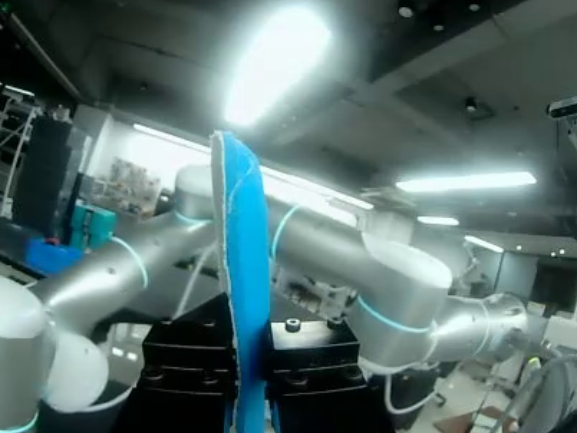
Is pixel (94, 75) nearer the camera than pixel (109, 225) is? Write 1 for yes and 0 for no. 0
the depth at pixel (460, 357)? Around 0.5 m
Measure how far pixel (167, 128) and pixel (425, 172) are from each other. Around 5.0 m
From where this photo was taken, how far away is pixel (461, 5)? Around 1.5 m
